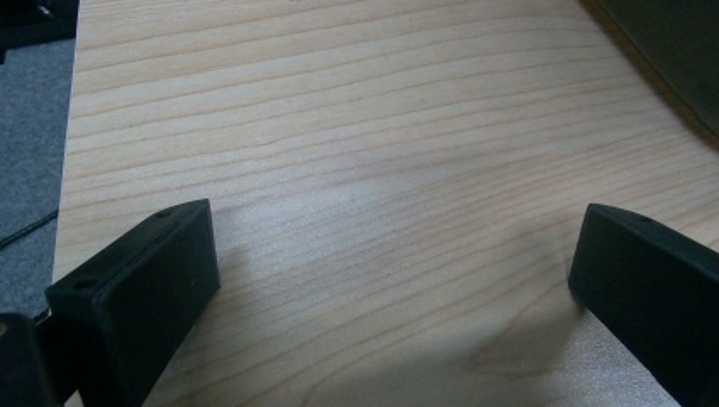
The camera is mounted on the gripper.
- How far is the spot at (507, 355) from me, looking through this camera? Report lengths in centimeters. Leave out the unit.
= 9.3
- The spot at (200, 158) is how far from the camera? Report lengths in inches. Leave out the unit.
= 4.5
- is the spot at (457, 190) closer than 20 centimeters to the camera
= Yes.
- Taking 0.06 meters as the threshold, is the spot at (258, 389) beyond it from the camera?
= Yes.
